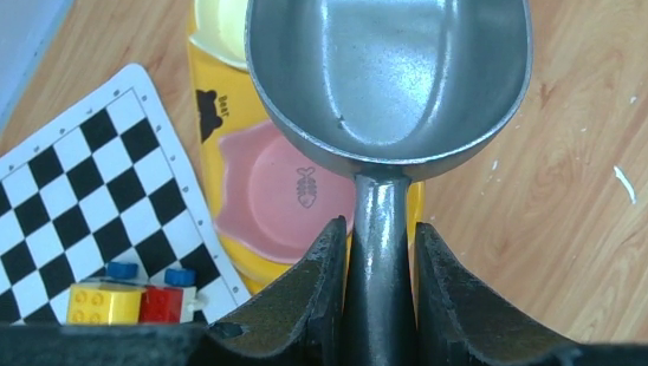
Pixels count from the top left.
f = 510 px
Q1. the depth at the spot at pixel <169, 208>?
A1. That's 52.8 cm.

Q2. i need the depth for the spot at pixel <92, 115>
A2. That's 57.2 cm.

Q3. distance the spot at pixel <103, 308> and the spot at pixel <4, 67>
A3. approx 33.5 cm

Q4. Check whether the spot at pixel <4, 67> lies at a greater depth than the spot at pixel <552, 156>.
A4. yep

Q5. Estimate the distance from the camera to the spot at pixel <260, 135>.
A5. Estimated at 46.0 cm.

